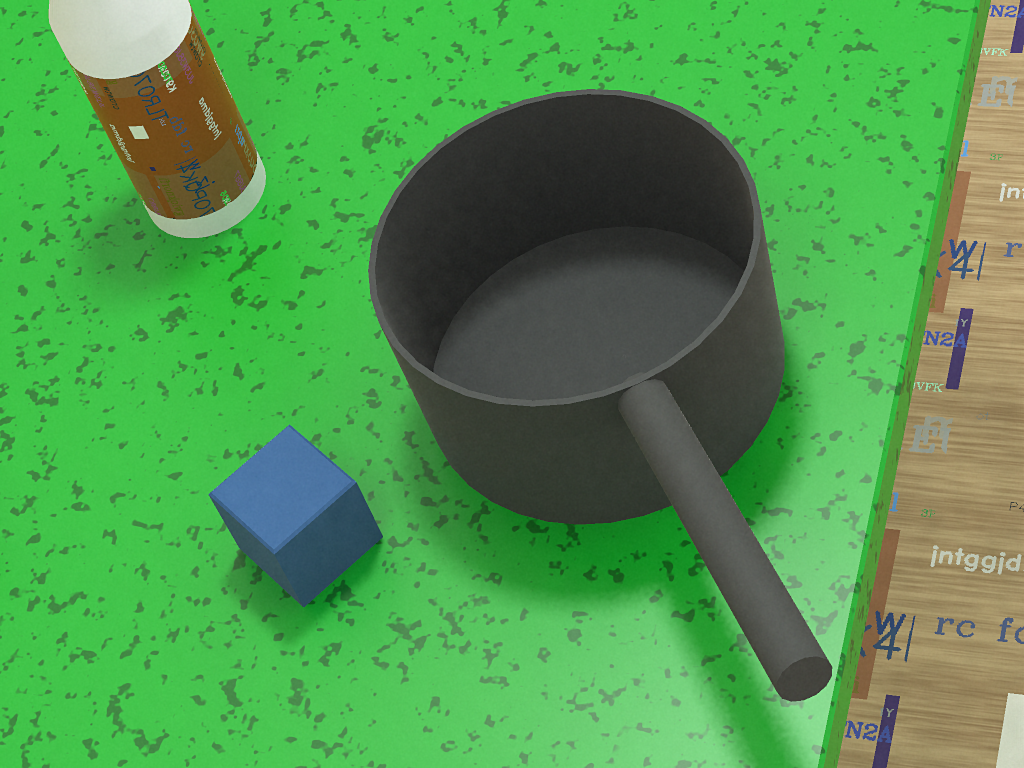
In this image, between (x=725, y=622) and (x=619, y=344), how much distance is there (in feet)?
0.51

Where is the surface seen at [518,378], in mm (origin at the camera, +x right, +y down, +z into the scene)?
(3, -2, 1164)

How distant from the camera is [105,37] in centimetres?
115.0

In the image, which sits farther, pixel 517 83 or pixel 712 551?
pixel 517 83

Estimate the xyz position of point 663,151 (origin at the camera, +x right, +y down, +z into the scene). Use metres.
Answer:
(0.068, -0.104, 1.146)

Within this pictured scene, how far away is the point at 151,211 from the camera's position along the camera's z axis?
49.59 inches

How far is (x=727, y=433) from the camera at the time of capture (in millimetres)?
1097

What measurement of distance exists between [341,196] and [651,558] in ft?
0.89

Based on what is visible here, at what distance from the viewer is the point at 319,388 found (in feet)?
3.91

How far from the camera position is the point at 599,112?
3.738ft

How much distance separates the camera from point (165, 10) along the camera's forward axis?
1.16m

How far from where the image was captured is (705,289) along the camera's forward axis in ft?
3.84

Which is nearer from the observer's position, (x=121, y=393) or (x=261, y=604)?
(x=261, y=604)

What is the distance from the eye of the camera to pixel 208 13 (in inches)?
53.25

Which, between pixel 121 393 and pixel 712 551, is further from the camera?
pixel 121 393

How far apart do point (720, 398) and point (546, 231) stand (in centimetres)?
16.3

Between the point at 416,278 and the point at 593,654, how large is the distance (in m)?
0.19
